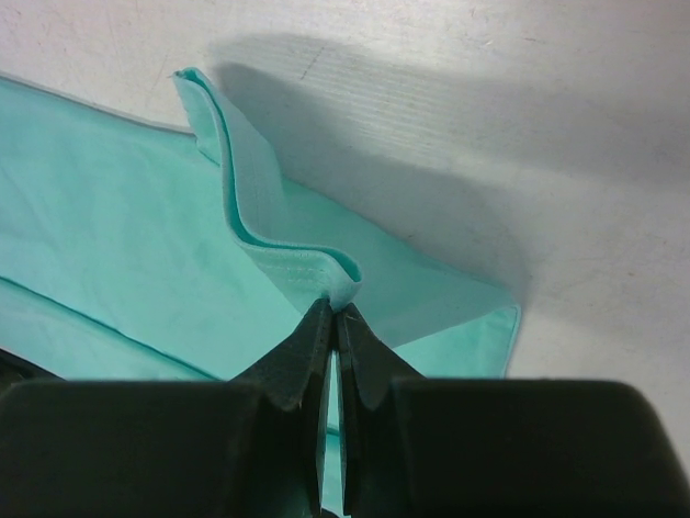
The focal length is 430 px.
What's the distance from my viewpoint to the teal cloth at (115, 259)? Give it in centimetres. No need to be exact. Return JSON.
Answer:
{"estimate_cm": 33}
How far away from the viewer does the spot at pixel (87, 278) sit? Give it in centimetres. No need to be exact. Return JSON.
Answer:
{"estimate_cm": 35}
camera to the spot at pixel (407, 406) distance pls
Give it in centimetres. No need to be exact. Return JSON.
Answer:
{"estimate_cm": 4}
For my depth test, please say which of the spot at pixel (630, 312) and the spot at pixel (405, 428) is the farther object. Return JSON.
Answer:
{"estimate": "spot at pixel (630, 312)"}
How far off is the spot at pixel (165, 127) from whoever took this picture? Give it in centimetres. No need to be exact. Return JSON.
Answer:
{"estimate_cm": 24}
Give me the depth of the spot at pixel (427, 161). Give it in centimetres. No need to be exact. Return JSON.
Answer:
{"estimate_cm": 20}
